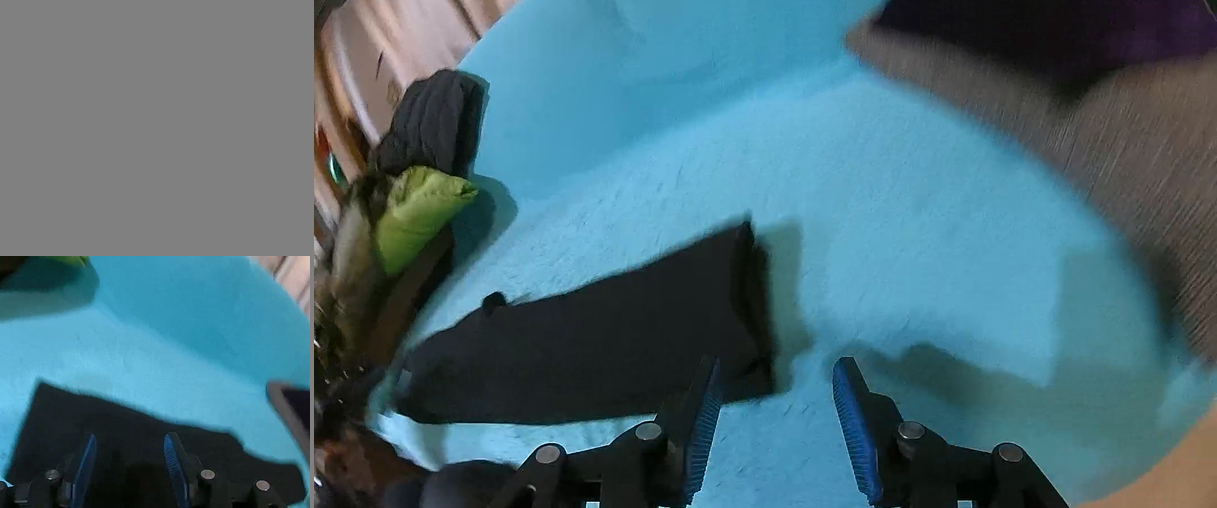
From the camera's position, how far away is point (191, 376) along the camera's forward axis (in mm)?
494

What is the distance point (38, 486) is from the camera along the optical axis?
61 mm

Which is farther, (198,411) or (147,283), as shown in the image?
(147,283)

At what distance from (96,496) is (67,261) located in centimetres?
50.9

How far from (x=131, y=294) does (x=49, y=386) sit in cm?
43.3

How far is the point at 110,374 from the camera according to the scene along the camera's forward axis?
0.31 meters

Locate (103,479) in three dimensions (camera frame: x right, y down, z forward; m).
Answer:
(-0.047, 0.092, 0.162)

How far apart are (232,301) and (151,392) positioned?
1.635 ft

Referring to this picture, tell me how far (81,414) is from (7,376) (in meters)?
0.11

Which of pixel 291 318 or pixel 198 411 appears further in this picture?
pixel 291 318

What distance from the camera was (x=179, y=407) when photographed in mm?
343

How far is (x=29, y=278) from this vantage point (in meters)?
0.43

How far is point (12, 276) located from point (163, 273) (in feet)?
1.52

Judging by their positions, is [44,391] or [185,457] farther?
[44,391]

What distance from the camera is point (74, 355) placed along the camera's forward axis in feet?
0.99

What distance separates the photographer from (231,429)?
0.39 m

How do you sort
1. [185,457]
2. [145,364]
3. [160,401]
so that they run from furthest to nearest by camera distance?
[145,364]
[160,401]
[185,457]

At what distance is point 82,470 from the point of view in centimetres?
8.1

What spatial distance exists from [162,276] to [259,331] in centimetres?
42.9

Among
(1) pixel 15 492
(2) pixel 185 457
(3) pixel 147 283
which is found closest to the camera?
(1) pixel 15 492

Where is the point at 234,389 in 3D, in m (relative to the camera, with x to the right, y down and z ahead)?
(0.272, 0.026, 0.619)

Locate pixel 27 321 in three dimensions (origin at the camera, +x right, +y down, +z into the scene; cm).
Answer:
(-24.6, -12.2, 30.6)

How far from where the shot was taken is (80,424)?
7.88 inches
